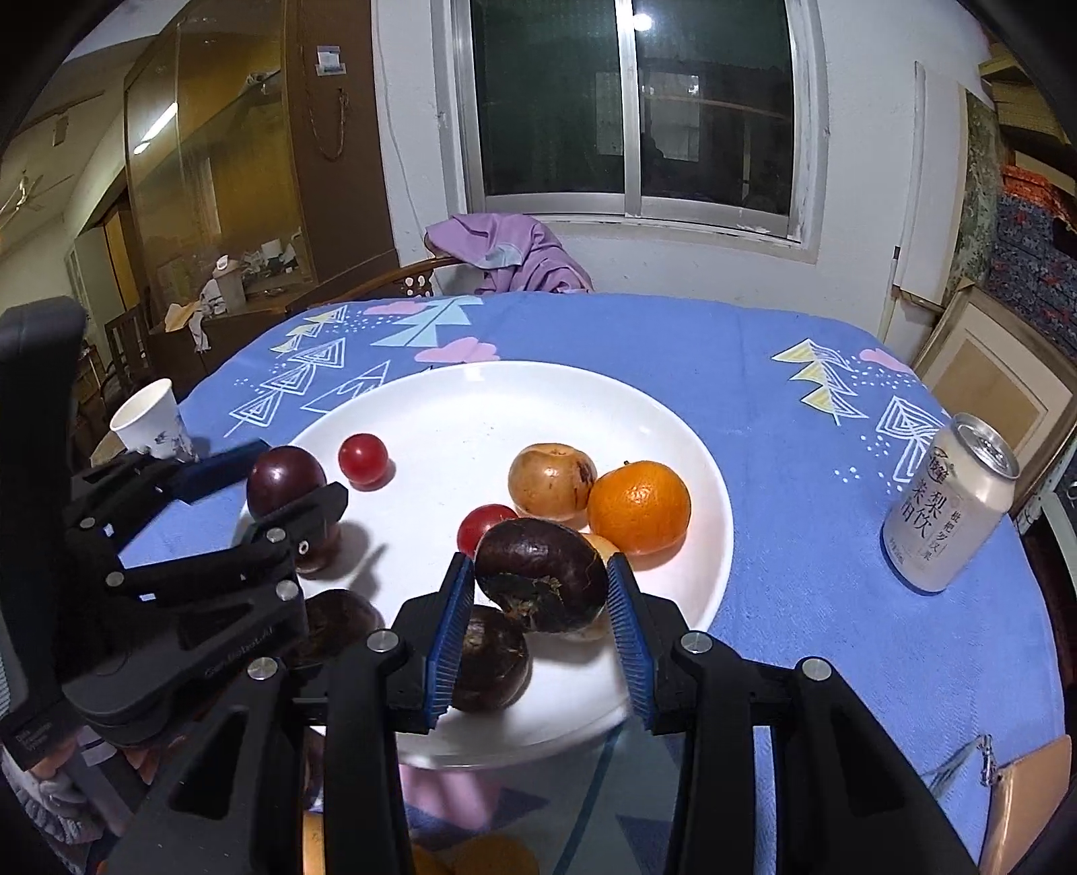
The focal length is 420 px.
the wrinkled dark fruit near (x=542, y=576) grip opening:
4 cm
